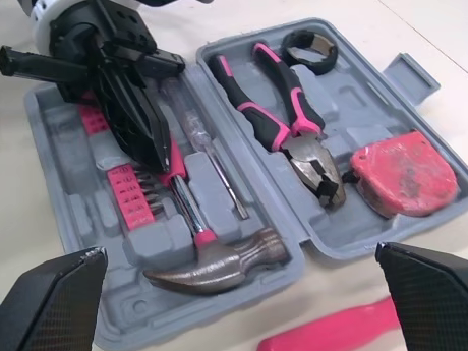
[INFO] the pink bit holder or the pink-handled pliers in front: The pink bit holder
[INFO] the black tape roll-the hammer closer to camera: The hammer
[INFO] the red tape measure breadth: 0.059 m
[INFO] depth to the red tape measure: 0.246 m
